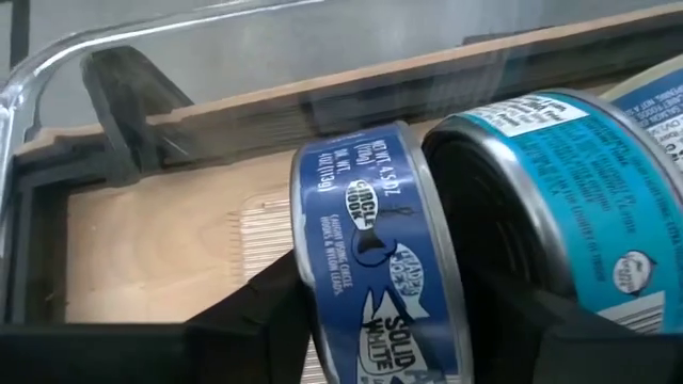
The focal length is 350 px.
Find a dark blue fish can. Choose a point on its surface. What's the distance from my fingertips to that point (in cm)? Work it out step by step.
Where the fingertips would meet: at (376, 256), depth ≈ 11.0 cm
Dark blue fish can: at (374, 268), depth ≈ 7.3 cm
Ahead = object depth − fingertip depth = 7.3 − 11.0 = -3.7 cm
Right of the fingertips ≈ -0.4 cm
Down from the fingertips ≈ -0.4 cm
Straight-line distance = √(ahead² + right² + down²) = √((-3.7)² + (-0.4)² + (-0.4)²) = 3.7 cm
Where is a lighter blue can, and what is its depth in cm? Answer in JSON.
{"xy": [555, 203], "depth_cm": 7.7}
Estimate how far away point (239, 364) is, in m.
0.049
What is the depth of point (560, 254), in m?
0.075
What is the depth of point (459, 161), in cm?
9.8
